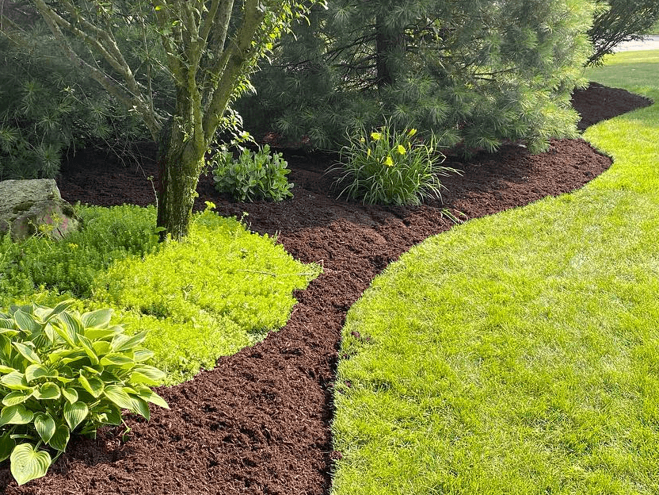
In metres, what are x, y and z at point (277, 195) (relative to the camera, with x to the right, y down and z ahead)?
(-0.43, -0.43, 5.80)

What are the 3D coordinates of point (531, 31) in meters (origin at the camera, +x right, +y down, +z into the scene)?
(1.96, -2.10, 6.95)

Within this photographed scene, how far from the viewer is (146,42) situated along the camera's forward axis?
5298 millimetres

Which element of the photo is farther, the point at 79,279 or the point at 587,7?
the point at 587,7

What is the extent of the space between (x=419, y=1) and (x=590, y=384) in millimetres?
4014

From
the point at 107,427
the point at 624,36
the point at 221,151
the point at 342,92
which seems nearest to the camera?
the point at 107,427

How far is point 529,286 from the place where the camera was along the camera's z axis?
473cm

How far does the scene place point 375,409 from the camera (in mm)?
3470

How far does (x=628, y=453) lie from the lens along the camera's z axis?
3.19 metres

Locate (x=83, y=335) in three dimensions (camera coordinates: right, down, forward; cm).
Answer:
(-107, 38, 298)

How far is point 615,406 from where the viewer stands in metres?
3.49

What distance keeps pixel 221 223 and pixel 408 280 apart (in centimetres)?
141

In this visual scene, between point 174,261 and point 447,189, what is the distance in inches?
118

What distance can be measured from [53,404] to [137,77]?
391cm

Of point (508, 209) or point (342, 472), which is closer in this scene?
point (342, 472)

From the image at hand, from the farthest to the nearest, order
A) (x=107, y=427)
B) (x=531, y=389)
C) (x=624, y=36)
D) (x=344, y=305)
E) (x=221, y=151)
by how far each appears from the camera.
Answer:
(x=624, y=36) > (x=221, y=151) > (x=344, y=305) > (x=531, y=389) > (x=107, y=427)

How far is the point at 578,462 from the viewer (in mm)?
3139

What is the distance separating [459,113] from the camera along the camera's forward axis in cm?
671

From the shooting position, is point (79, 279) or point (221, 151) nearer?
point (79, 279)

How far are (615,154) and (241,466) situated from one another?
6.13m

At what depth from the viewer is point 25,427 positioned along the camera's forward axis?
2786mm

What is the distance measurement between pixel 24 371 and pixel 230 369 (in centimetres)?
117

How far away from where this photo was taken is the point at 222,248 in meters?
4.68
